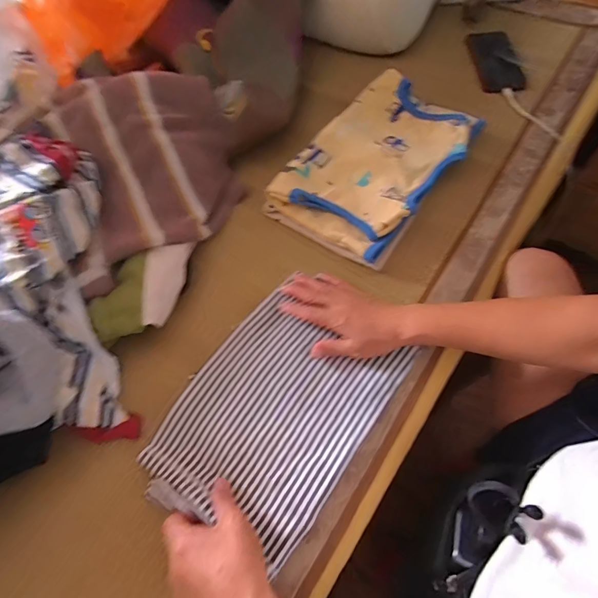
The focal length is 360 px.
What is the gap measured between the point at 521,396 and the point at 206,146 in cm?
59.5

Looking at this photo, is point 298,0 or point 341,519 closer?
point 341,519

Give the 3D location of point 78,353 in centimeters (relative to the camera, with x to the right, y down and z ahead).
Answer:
(-27.0, 6.7, 43.9)

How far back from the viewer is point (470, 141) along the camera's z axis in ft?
1.919

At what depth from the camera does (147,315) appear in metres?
0.444

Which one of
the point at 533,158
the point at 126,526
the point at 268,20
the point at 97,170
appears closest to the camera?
the point at 126,526

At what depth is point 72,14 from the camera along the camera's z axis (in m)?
0.562

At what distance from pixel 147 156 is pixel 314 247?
280mm

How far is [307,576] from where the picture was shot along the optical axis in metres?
0.366

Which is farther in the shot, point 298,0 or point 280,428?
point 298,0

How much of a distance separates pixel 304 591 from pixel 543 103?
0.829 metres

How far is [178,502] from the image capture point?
376 millimetres

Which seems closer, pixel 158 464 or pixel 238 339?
pixel 158 464

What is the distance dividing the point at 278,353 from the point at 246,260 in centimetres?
15.2

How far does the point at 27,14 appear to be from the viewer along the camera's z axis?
2.129 feet

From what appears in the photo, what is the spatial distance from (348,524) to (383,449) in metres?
0.090

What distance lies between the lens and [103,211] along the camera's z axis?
1.592 feet

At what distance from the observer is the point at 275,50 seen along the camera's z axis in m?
0.666

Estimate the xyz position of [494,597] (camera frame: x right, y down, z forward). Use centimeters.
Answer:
(17.3, 26.4, 31.8)

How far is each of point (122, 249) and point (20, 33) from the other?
1.687 feet

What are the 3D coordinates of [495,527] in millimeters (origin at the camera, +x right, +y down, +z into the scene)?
(190, 221, 347)

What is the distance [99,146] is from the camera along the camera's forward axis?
52.0 centimetres

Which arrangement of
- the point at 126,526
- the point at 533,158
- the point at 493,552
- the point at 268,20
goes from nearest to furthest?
the point at 493,552 → the point at 126,526 → the point at 533,158 → the point at 268,20
